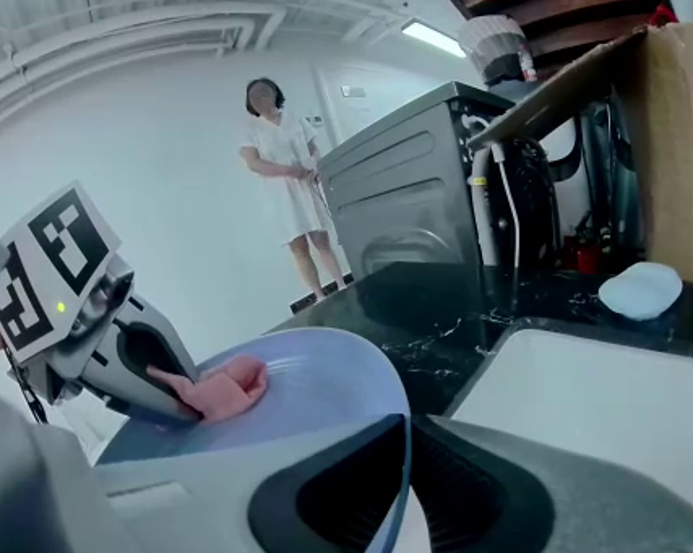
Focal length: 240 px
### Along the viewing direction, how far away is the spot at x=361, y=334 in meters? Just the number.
0.26

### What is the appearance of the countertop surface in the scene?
The countertop is dark, with light, marble-like veining.

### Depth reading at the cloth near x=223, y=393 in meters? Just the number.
0.19

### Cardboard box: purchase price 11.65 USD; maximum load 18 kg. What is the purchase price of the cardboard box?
The purchase price of the cardboard box is 11.65 USD.

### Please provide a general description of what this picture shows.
A robotic gripper presses a pink cloth against a pale blue-purple plate near a white basin, while a person in a white dress stands in the background.

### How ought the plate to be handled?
It should be gripped firmly but gently by the rim so that it neither slips nor breaks.

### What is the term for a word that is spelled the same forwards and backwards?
A palindrome

